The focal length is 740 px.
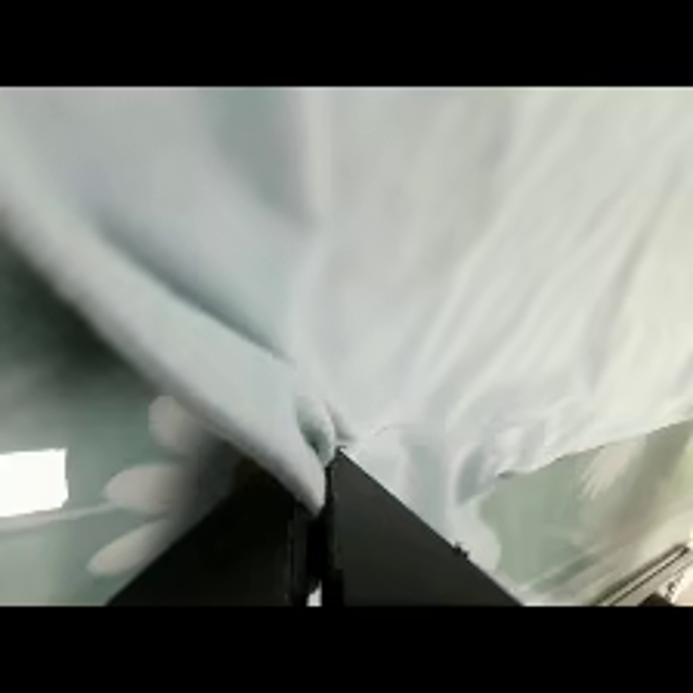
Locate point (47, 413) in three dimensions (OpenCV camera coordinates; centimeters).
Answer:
(-6.0, 1.2, 16.2)

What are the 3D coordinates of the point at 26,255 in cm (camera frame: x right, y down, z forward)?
(-5.7, -2.0, 14.3)

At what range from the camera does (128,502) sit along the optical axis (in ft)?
0.619

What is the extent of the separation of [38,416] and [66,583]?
0.165 ft

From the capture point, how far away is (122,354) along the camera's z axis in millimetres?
167

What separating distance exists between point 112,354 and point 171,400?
0.91 inches

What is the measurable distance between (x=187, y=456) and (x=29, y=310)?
0.063 metres

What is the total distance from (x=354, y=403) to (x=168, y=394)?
0.072 meters

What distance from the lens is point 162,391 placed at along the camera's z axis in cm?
18.0

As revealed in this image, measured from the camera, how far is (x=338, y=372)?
226 mm

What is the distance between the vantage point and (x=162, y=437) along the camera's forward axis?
18.8 cm

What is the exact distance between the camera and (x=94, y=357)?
0.539 ft

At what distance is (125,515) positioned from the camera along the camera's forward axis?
18.9cm

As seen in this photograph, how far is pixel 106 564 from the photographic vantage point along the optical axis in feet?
0.630

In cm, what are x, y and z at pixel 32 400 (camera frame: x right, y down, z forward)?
(-6.2, 0.9, 15.8)

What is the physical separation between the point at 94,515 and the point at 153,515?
0.018m

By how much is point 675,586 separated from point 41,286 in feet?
2.369

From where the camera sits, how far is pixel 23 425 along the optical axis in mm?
159
